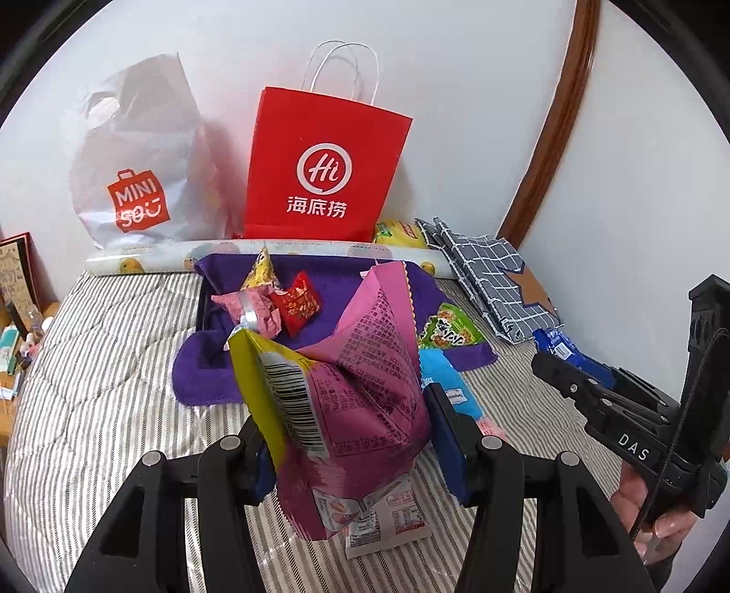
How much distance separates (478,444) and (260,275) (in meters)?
0.293

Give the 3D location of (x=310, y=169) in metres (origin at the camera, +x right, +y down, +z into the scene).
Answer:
(-0.074, -0.219, 0.374)

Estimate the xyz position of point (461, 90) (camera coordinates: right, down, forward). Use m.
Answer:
(0.210, -0.469, 0.410)

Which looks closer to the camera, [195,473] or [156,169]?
[195,473]

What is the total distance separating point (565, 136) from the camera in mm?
468

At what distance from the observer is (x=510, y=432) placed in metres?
0.276

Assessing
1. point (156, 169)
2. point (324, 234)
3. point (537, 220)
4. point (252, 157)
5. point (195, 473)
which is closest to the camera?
point (195, 473)

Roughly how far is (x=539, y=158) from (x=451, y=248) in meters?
0.426

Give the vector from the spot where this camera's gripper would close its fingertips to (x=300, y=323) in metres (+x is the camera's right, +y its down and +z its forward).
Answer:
(-0.066, -0.027, 0.183)

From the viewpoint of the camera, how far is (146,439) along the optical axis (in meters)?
0.168

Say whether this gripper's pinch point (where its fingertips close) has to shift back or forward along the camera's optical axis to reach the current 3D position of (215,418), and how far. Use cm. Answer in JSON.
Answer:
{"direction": "forward", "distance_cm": 8.0}

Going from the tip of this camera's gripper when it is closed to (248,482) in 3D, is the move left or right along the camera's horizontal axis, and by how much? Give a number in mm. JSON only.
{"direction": "left", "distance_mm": 30}

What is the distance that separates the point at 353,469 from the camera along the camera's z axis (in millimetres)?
80

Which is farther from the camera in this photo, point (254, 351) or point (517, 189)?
point (517, 189)

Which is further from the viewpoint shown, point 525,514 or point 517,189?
point 517,189

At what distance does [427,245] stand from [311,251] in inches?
11.00

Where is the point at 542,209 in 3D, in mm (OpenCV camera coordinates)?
(502, -296, 609)

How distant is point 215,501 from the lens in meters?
0.049

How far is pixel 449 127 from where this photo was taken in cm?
47.4

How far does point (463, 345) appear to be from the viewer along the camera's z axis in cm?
32.0

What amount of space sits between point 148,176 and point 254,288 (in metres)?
0.227

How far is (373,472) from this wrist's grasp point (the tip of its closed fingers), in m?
0.051

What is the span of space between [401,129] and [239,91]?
0.277m

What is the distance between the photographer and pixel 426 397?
103 mm

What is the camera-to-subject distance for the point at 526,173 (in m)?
0.597

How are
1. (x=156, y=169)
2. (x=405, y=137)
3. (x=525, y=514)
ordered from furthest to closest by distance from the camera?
(x=405, y=137) → (x=156, y=169) → (x=525, y=514)

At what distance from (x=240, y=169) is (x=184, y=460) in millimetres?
495
